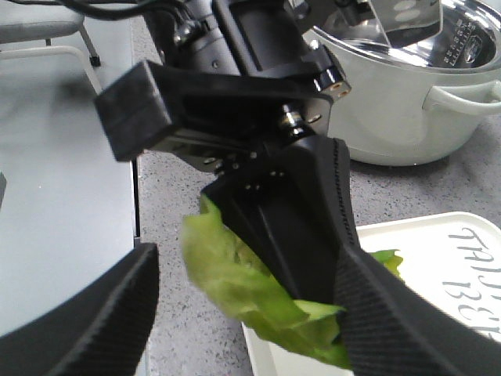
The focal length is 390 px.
Input: What's the distance between the gripper's fingertips and the tray?
A. 4.1 in
B. 7.3 in
C. 12.8 in
Output: C
